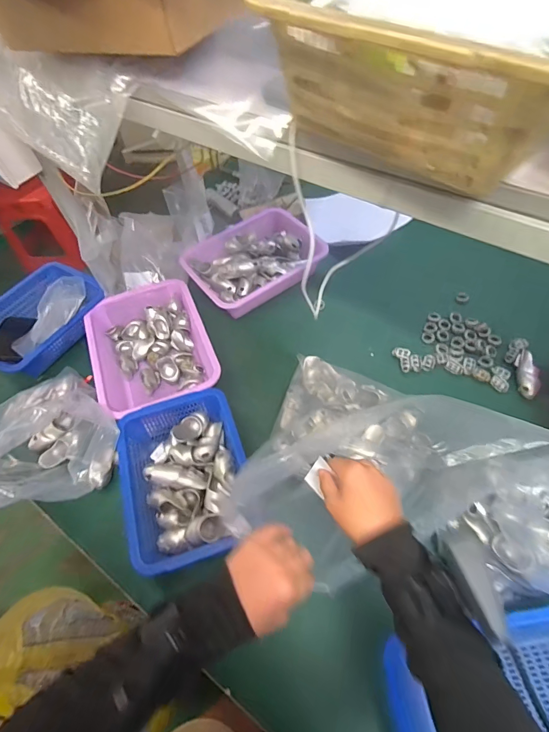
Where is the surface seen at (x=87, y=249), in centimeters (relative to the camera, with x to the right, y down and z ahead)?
(-37.8, -23.6, 75.4)

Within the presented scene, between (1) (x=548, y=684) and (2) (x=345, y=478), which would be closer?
(2) (x=345, y=478)

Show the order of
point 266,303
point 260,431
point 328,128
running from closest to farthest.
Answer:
point 328,128, point 260,431, point 266,303

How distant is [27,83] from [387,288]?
73.2 centimetres

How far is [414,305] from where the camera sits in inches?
33.40

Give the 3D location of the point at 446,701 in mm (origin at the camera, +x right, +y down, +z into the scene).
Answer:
(125, 243, 270)

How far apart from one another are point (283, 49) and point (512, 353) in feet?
2.27

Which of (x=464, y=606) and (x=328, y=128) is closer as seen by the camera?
(x=464, y=606)

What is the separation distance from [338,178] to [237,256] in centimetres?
55.6

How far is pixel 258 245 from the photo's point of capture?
900 millimetres

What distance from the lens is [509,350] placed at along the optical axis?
76.4cm

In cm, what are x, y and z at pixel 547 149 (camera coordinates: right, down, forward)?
(23.9, -18.9, 32.6)

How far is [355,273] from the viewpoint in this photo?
2.830 ft

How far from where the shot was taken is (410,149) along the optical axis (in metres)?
0.29

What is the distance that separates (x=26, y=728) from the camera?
280 millimetres

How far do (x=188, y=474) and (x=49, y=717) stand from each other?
33.5 cm

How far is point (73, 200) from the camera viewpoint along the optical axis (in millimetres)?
761

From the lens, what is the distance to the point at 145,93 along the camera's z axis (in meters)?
0.46

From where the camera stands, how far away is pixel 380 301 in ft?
2.82

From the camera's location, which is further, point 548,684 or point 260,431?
point 260,431

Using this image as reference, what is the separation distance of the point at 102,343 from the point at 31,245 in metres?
1.30

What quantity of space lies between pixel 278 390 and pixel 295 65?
56.3 cm

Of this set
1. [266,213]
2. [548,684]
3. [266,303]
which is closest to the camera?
[548,684]
